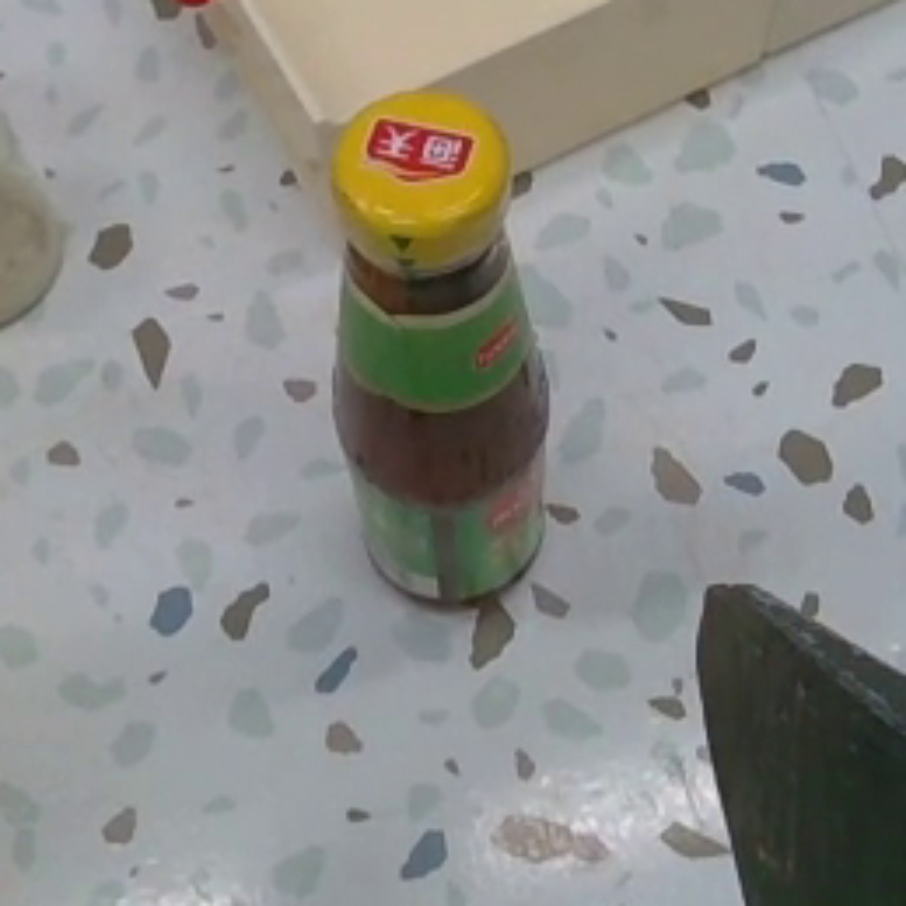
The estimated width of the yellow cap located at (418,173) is 3.1 cm.
